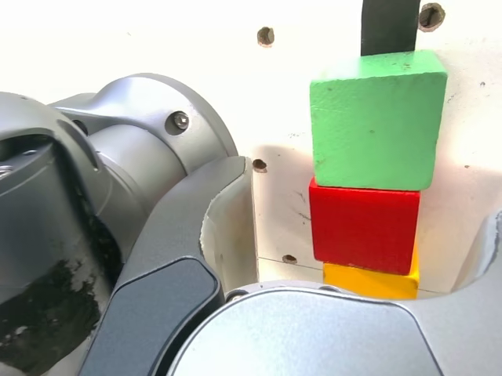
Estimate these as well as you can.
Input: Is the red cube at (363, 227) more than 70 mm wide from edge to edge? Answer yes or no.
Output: no
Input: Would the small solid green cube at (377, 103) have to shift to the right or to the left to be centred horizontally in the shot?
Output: left
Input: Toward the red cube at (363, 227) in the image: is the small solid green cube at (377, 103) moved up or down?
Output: down
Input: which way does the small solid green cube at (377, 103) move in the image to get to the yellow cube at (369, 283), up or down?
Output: down
